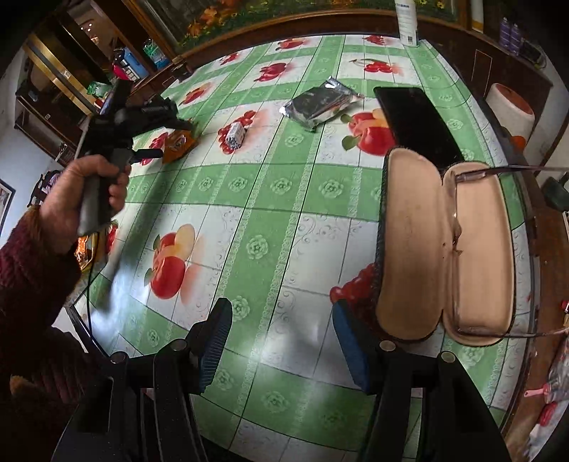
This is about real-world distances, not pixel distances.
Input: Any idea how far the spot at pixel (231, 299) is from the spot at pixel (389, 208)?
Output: Straight line: 0.152 meters.
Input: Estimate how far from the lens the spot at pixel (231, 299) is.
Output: 0.191 meters or so.
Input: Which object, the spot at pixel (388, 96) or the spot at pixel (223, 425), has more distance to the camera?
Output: Probably the spot at pixel (388, 96).
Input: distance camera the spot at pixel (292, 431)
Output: Estimated at 0.131 meters.
